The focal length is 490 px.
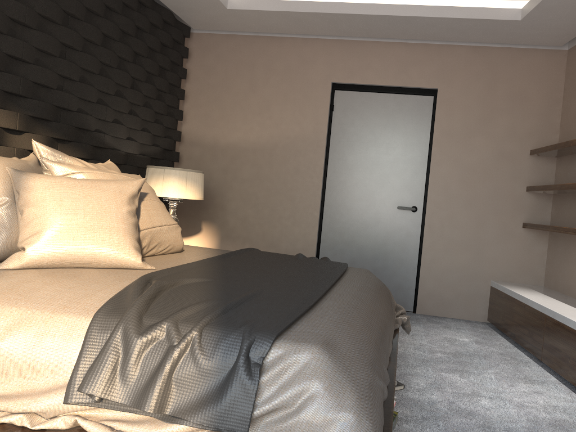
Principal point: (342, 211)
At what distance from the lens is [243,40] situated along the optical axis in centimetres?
483

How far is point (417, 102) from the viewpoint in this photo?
15.2ft

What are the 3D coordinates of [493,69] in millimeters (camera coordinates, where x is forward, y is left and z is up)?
(4487, -1367, 1284)

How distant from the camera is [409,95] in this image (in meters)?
4.65

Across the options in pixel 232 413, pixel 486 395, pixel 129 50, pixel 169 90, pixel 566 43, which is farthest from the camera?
pixel 169 90

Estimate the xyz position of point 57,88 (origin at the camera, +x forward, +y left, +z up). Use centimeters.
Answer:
(310, 179, 77)

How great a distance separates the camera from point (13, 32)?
9.00 ft

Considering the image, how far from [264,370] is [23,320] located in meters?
0.75

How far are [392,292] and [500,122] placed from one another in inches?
72.8

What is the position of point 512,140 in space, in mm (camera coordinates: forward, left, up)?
(4464, -1532, 638)

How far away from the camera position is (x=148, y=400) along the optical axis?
1303mm

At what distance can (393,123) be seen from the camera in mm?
4673

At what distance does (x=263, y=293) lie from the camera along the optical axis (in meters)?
1.74

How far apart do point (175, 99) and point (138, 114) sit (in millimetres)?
602

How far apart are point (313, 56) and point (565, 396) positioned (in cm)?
353

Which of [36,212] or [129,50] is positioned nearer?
[36,212]

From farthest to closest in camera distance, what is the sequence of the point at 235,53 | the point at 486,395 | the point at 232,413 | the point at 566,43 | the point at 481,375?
the point at 235,53
the point at 566,43
the point at 481,375
the point at 486,395
the point at 232,413

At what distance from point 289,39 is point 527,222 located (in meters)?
2.80

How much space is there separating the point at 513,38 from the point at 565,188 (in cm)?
143

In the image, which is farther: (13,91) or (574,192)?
(574,192)

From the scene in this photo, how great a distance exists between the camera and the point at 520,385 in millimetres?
2886

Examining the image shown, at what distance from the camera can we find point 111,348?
53.5 inches

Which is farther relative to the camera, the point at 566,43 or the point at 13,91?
the point at 566,43
